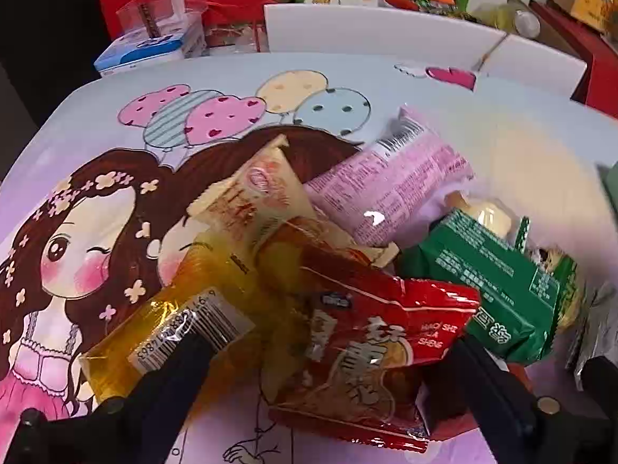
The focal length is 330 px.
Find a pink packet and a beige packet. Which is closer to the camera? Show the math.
Pink packet: pixel (393, 182), depth ≈ 16.6 cm
Beige packet: pixel (255, 197), depth ≈ 14.5 cm
Depths: 14.5 < 16.6
Closer: beige packet
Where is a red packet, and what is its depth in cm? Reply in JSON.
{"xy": [371, 346], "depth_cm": 10.9}
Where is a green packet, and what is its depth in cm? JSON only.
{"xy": [488, 277], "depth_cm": 12.2}
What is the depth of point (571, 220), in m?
0.195
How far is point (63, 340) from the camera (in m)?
0.146
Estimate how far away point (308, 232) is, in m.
0.139
